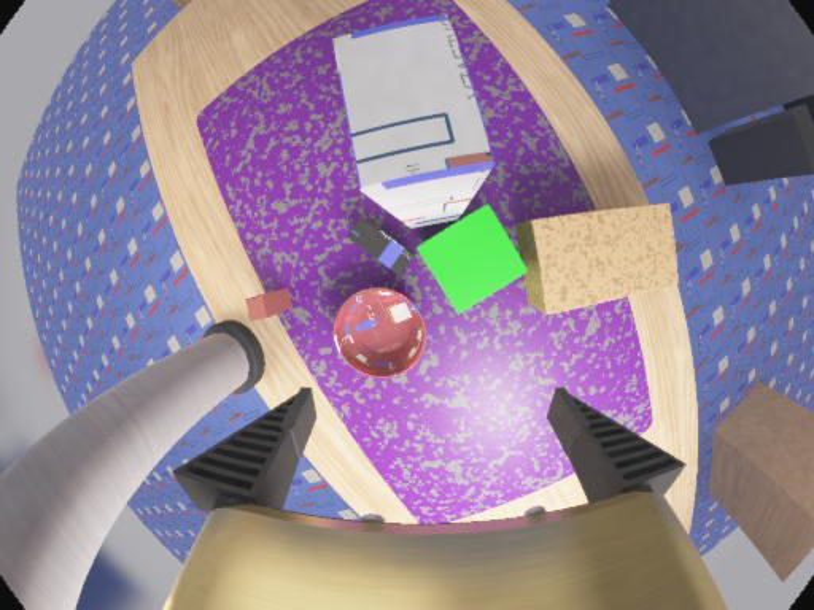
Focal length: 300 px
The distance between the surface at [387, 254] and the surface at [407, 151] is 17.7 centimeters.
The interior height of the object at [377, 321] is 2.5 centimeters.
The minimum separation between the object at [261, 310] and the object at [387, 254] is 9.0 centimeters.
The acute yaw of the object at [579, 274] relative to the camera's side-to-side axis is 12°.
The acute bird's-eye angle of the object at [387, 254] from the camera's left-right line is 36°.
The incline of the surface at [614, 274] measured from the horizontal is 0°.
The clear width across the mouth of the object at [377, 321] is 8.3 centimeters.
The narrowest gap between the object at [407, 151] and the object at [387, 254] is 1.7 centimeters.
